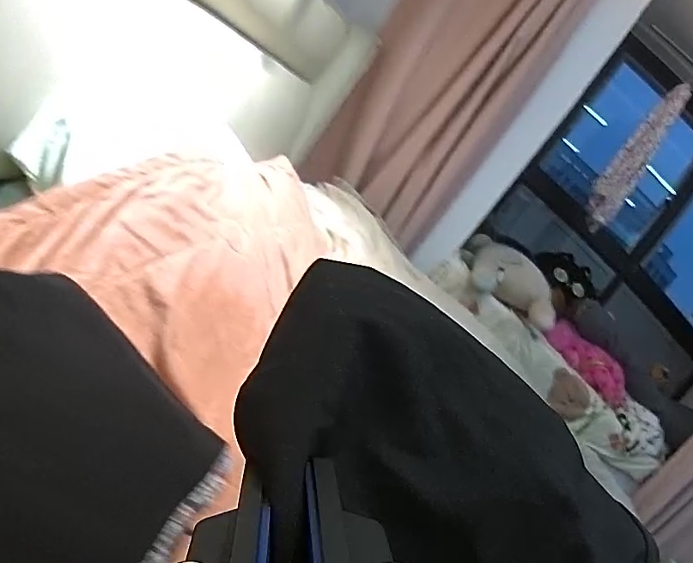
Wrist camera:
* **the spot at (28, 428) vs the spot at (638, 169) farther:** the spot at (638, 169)
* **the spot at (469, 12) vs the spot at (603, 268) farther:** the spot at (603, 268)
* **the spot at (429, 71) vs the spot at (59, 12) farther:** the spot at (429, 71)
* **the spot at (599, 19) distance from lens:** 4.8 ft
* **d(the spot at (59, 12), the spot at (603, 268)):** 7.7 ft
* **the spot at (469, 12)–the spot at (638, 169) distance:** 2.9 ft
